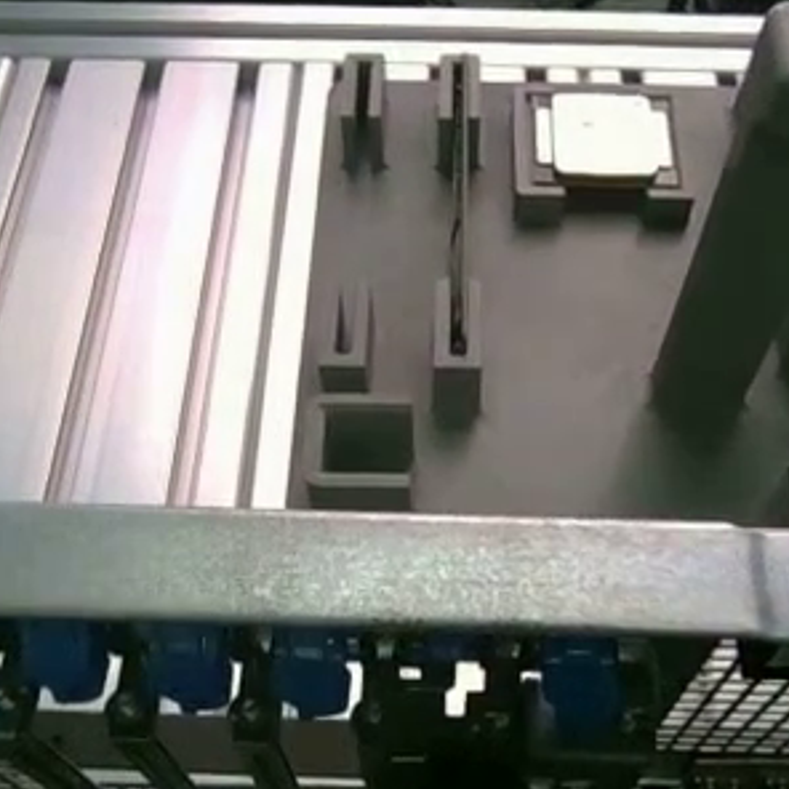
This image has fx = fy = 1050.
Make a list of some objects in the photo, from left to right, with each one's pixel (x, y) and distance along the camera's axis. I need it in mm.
1. blue plastic bracket: [67, 662]; 163 mm
2. blue plastic bracket: [190, 667]; 161 mm
3. blue plastic bracket: [310, 673]; 163 mm
4. blue plastic bracket: [433, 649]; 169 mm
5. blue plastic bracket: [579, 678]; 161 mm

